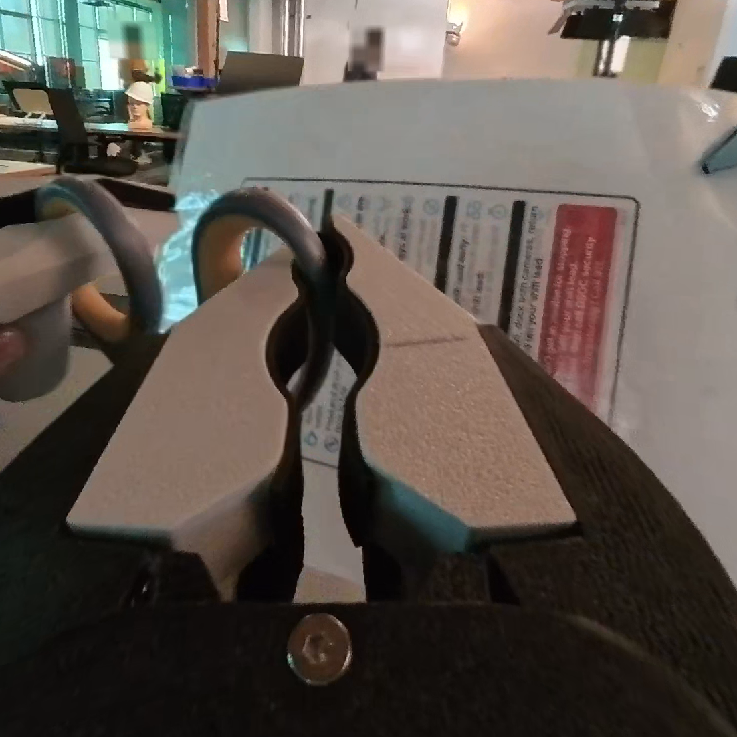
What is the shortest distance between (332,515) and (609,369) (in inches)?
5.02

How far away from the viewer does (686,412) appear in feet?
0.692

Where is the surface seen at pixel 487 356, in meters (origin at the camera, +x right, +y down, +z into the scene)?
(0.019, -0.003, 0.093)

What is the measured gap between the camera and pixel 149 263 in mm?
140

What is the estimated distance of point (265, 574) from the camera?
284mm

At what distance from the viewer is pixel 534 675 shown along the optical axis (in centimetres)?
5.5

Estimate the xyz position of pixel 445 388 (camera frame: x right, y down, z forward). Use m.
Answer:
(0.012, 0.002, 0.087)

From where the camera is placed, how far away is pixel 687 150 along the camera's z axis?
20.0 cm

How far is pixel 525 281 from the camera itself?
0.712 ft

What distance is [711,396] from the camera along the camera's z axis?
209 millimetres

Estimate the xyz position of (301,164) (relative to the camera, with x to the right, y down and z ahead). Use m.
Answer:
(-0.032, -0.099, 0.241)

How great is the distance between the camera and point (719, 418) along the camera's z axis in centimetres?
20.9

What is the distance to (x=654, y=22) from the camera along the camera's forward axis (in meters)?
1.363

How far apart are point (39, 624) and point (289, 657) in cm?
2.7
